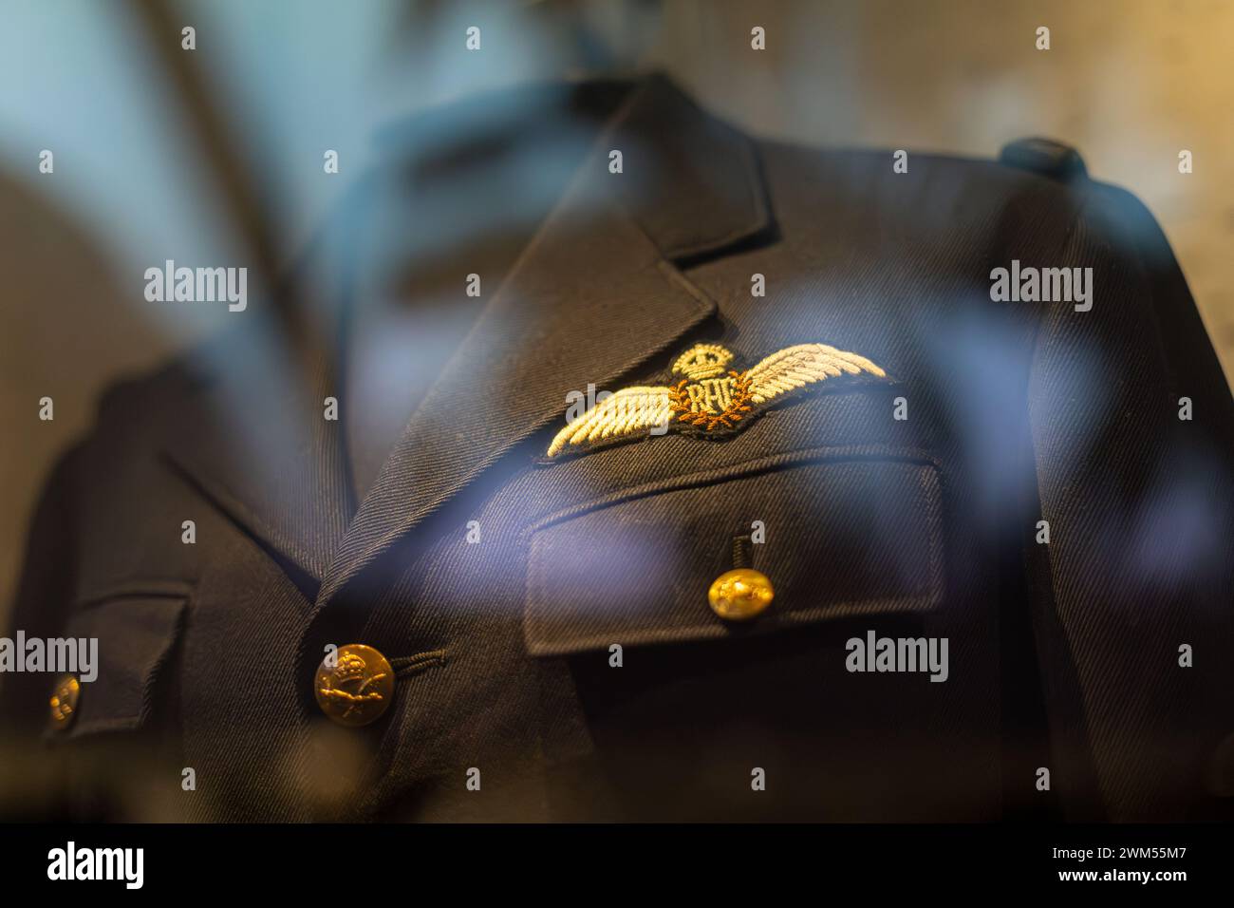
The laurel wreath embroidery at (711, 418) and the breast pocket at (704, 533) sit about 0.03 metres from each other.
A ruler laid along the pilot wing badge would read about 0.10 metres.
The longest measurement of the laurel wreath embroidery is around 0.02 metres.
